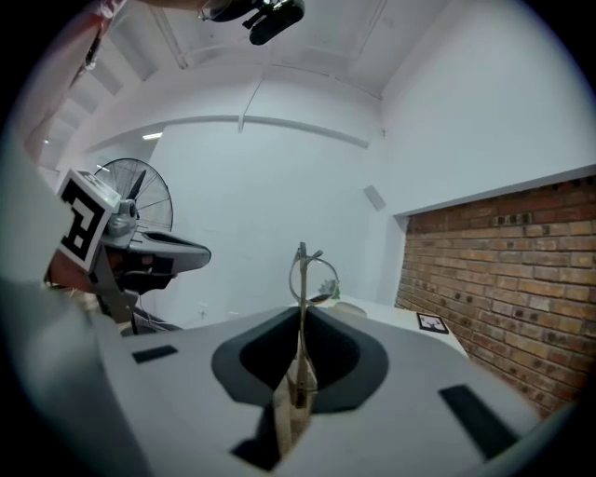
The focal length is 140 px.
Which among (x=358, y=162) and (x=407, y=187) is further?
(x=358, y=162)

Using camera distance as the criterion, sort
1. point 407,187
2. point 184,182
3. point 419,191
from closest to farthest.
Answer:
point 419,191
point 407,187
point 184,182

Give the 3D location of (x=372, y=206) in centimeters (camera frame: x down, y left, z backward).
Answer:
(-28.8, -65.0, -118.7)

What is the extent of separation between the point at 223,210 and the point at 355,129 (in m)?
1.437

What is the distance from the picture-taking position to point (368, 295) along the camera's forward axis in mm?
1085

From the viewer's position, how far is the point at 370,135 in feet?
3.781

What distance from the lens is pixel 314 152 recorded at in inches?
44.82

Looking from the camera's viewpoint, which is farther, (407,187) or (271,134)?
(271,134)

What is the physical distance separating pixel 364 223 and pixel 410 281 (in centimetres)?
60.9

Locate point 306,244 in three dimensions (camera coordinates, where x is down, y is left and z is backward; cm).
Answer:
(5.4, -4.0, -110.4)

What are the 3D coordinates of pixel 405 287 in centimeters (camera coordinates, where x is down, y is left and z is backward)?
(39.3, -82.1, -92.9)

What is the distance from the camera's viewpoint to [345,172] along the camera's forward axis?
3.834 ft

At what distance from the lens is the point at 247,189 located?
1.064m

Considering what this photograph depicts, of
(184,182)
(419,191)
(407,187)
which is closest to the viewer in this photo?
(419,191)

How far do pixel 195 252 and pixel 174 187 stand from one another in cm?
141.4

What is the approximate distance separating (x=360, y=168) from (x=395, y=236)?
69.8cm

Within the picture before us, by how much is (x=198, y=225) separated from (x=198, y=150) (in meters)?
0.731

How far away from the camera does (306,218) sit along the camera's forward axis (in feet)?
3.647

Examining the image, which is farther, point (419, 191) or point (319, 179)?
point (319, 179)

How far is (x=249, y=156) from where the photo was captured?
107.0 cm

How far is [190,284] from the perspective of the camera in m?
0.976

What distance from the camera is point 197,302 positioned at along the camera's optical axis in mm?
976

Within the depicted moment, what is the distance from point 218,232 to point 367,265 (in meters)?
1.282
